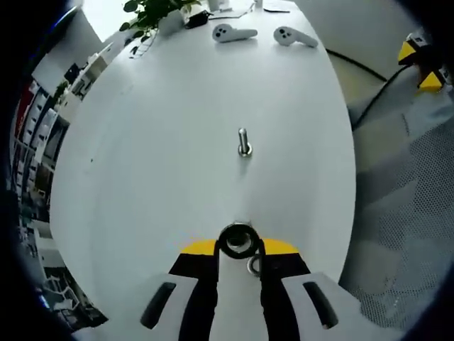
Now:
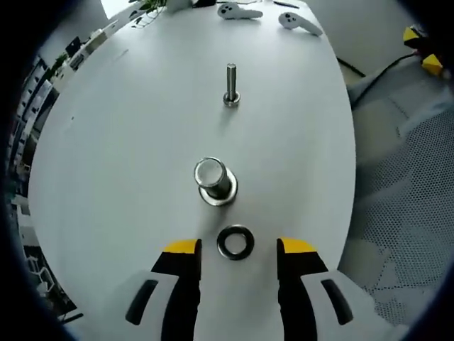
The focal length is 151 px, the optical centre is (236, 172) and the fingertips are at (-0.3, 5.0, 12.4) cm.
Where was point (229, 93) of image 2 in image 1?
[242, 146]
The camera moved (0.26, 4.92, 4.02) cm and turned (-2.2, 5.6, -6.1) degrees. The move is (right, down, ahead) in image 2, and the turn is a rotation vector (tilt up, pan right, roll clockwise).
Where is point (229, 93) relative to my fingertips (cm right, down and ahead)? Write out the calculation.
Match in image 1: (242, 146)
Lens distortion: too large to triangulate
Depth by eye ≈ 15.0 cm
Right of the camera ≈ -0.8 cm
Down from the camera ≈ -8.8 cm
Offset = (right, down, depth) − fingertips = (-0.8, -8.8, 15.0) − (-0.3, 5.0, 12.4) = (-0.5, -13.8, 2.6) cm
Between the fingers? no
